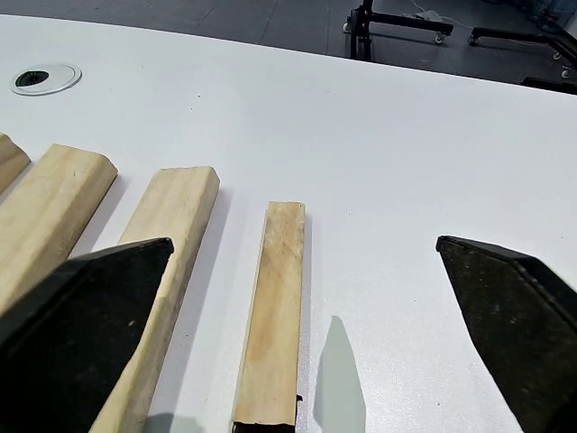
<question>i need the depth for the short crossbar at [275, 308]
Options: 14.1cm | 3.9cm | 9.2cm | 6.0cm</question>
<answer>14.1cm</answer>
<question>What's the distance from my viewpoint to the leg at [181, 217]?
Options: 23.4cm | 15.3cm | 10.0cm</question>
<answer>15.3cm</answer>
<question>Estimate the distance between the camera and the point at [216, 298].
Options: 8.7cm | 15.2cm</question>
<answer>15.2cm</answer>
<question>Need to know the nearer one: the point at [201, 198] or the point at [110, 273].
Options: the point at [110, 273] | the point at [201, 198]</question>
<answer>the point at [110, 273]</answer>
<question>Estimate, in the real 3D scene, the distance from the short crossbar at [275, 308] to the leg at [181, 217].
Options: 7.2cm | 14.4cm</question>
<answer>7.2cm</answer>
